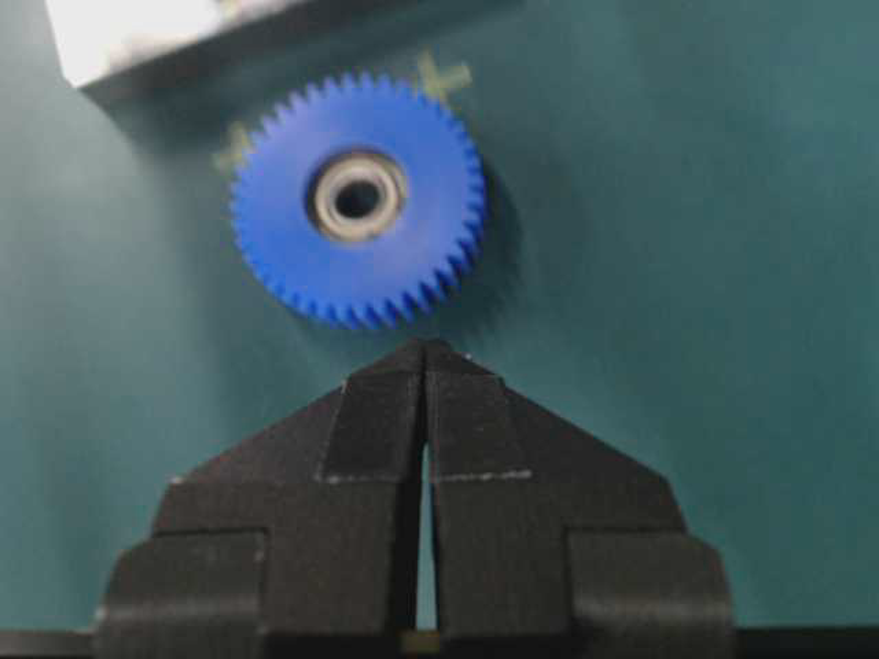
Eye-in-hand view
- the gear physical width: 3 in.
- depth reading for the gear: 12 in.
